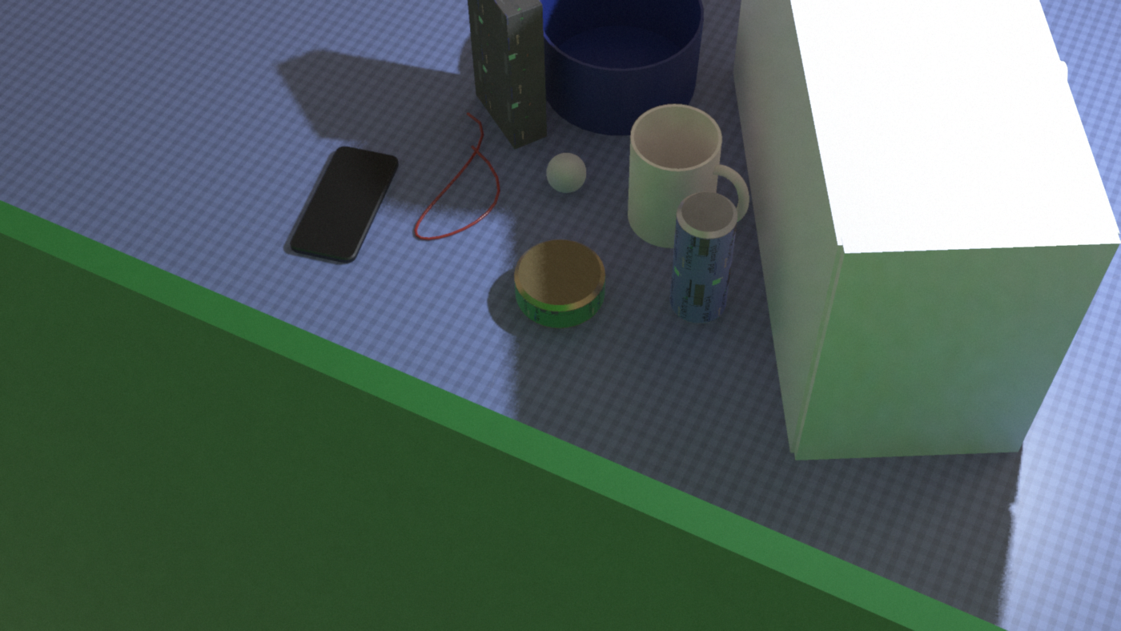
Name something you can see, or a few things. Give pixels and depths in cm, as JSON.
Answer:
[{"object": "phone", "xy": [344, 204], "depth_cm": 139.3}, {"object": "box", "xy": [510, 66], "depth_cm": 134.8}]

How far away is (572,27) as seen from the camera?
152.4 centimetres

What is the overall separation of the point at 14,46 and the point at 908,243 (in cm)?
104.2

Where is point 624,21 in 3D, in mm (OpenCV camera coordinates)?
(70, -323, 1539)

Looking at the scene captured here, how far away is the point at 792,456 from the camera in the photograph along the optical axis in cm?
122.6

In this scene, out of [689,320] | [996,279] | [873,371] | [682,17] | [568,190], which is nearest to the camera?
[996,279]

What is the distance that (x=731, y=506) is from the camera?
119.8cm

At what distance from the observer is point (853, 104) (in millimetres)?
1074

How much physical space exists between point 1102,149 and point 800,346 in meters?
0.488

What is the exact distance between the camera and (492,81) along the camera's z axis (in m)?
1.416

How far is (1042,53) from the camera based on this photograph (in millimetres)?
1103

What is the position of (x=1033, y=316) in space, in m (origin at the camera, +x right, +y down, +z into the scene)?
(0.357, 0.001, 1.060)

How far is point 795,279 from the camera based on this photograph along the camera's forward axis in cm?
117.0

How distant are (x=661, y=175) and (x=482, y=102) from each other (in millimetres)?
281

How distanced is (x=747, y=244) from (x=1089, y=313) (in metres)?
0.324

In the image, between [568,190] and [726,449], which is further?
[568,190]

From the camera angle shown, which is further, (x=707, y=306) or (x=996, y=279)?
(x=707, y=306)

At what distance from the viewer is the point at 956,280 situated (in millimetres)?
1019
